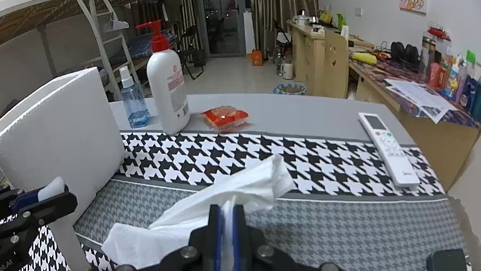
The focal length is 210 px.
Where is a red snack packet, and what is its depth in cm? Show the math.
Location: (222, 117)
Endpoints: (207, 124), (242, 110)
Apparent size = sqrt((242 - 207)^2 + (124 - 110)^2) = 38 px
Actual size ≈ 6.7 cm
Distance = focal length * actual size / apparent size = 210 * 6.7 / 38 = 37.0 cm
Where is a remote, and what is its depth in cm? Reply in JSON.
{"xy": [397, 162], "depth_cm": 23.2}
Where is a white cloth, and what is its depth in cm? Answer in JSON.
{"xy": [255, 186], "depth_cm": 11.8}
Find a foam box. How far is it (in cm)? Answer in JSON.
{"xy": [63, 131], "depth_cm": 19.5}
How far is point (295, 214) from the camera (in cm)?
21.9
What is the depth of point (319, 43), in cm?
133.5
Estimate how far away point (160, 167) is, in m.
0.30
